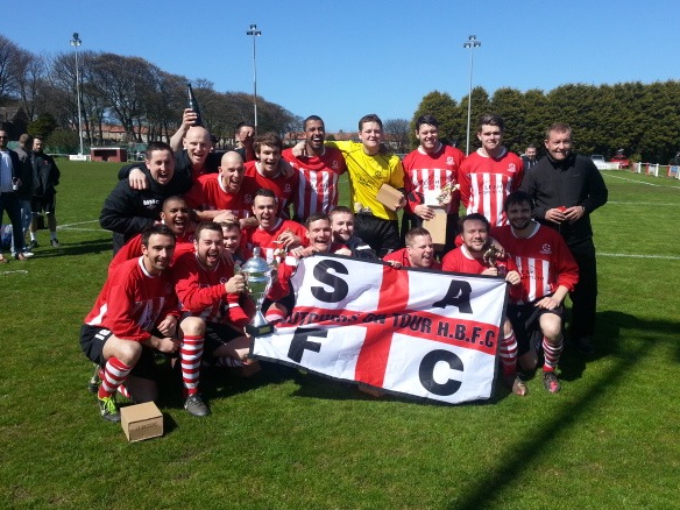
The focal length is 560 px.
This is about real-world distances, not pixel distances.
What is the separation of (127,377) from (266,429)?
1193 millimetres

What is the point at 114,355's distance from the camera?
13.2 feet

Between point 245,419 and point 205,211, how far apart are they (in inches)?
79.2

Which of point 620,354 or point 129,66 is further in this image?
point 129,66

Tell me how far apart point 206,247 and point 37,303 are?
3.98 m

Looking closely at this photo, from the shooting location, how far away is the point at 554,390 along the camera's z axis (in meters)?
4.61

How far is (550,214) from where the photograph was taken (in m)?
5.13

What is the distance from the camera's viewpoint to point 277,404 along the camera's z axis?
14.3 feet

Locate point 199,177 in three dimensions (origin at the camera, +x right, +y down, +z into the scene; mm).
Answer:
(-1341, -740, 5388)

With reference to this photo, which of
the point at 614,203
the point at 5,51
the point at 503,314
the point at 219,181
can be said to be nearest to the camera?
the point at 503,314

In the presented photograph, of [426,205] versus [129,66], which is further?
[129,66]

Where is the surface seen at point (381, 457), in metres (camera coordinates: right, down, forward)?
(0.27, 1.29, 3.59)

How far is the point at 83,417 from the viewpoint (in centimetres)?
410

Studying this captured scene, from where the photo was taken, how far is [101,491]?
318 centimetres

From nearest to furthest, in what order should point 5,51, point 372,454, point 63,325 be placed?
point 372,454, point 63,325, point 5,51

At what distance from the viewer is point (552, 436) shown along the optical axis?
3857mm

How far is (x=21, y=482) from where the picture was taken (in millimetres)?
3264

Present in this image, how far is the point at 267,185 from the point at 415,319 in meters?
2.13

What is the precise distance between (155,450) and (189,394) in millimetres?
643

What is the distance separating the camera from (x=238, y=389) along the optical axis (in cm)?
466

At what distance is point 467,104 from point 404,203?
7442cm

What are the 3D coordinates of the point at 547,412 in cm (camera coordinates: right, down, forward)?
(157, 119, 422)

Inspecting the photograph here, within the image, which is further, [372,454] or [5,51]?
[5,51]
